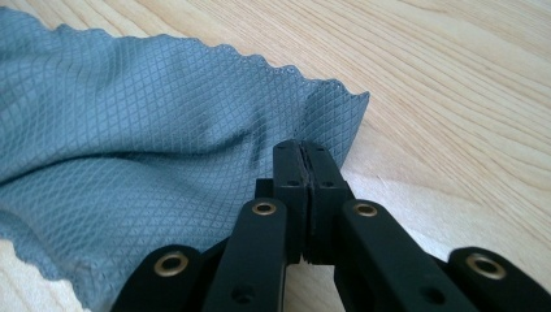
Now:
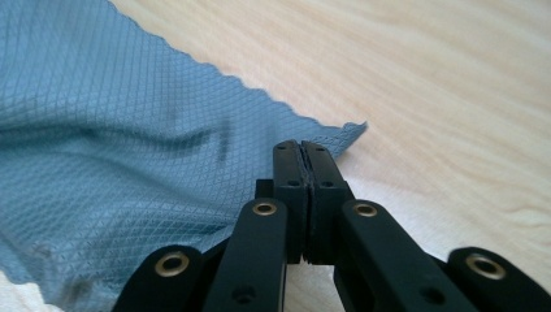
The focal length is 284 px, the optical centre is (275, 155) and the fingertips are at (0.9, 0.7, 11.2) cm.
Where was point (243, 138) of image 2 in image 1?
[277, 132]
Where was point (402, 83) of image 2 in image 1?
[449, 81]
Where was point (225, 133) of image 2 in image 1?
[259, 130]
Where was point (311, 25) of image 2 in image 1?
[350, 15]
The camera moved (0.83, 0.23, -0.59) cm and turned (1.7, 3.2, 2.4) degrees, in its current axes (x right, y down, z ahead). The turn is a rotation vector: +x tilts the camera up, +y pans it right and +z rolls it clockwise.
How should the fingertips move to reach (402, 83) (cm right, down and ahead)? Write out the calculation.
Match in image 1: (449, 81)
Lens distortion: small
Corrected for the turn = (449, 81) rotated by (-1.7, -3.2, -2.4) degrees = (424, 85)
Shift in x = 424 - 402 = 22 px
Pixels from centre = 424 - 275 = 149 px
Depth = (focal length * move right - pixels from centre * move ahead) / shift = (284 * 0.83 - 149 * (-0.59)) / 22 = (235.72 - (-87.91)) / 22 = 323.63 / 22 = 14.7 cm
Right of the camera = (x - centre x) * depth / focal length = (402 - 275) * 14.7 / 284 = 6.6 cm
Down from the camera = (y - centre y) * depth / focal length = (83 - 155) * 14.7 / 284 = -3.7 cm
Offset = (right, down, depth) - fingertips = (6.6, -3.7, 14.7) - (0.9, 0.7, 11.2) = (5.7, -4.4, 3.5) cm
Would the fingertips close on that exact spot? no
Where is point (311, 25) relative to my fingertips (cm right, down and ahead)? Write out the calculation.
Match in image 1: (350, 15)
Lens distortion: small
Corrected for the turn = (350, 15) rotated by (-1.7, -3.2, -2.4) degrees = (327, 24)
Shift in x = 327 - 311 = 16 px
Pixels from centre = 327 - 275 = 52 px
Depth = (focal length * move right - pixels from centre * move ahead) / shift = (284 * 0.83 - 52 * (-0.59)) / 16 = (235.72 - (-30.68)) / 16 = 266.4 / 16 = 16.6 cm
Right of the camera = (x - centre x) * depth / focal length = (311 - 275) * 16.6 / 284 = 2.1 cm
Down from the camera = (y - centre y) * depth / focal length = (25 - 155) * 16.6 / 284 = -7.6 cm
Offset = (right, down, depth) - fingertips = (2.1, -7.6, 16.6) - (0.9, 0.7, 11.2) = (1.2, -8.3, 5.4) cm
Would the fingertips close on that exact spot? no
